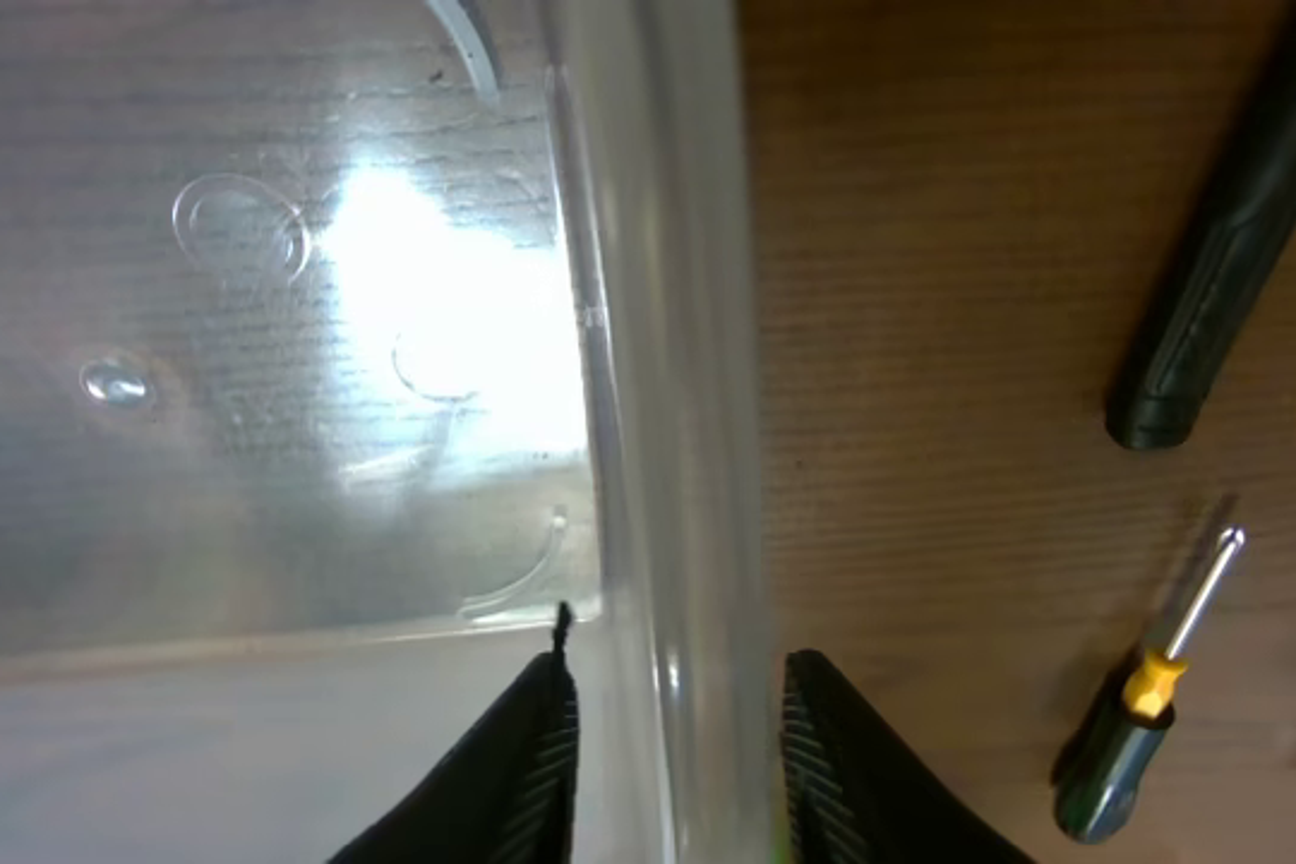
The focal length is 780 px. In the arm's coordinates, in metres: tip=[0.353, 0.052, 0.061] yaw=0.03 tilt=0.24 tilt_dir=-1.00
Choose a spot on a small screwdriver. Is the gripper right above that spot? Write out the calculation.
Small screwdriver: pixel (1129, 718)
Going straight down, the gripper lands at: (631, 384)
Error right in the picture ≈ 0.143 m
Error up in the picture ≈ -0.123 m
Picture right, in the arm's axes = (cos(yaw), sin(yaw)) = (cos(0.03), sin(0.03)) = (1.000, 0.030)
Picture up, in the arm's axes = (-sin(yaw), cos(yaw)) = (-0.030, 1.000)
Move = error right * picture right + error up * picture up = 0.143 * (1.000, 0.030) + (-0.123) * (-0.030, 1.000) = (0.147, -0.119) m
Goal = tip + move = (0.353, 0.052) + (0.147, -0.119) = (0.500, -0.067) m
Length of the move = sqrt(0.147^2 + (-0.119)^2) = 0.189 m
Lined up (within 0.02 m)? 0.189 >= 0.02, so no
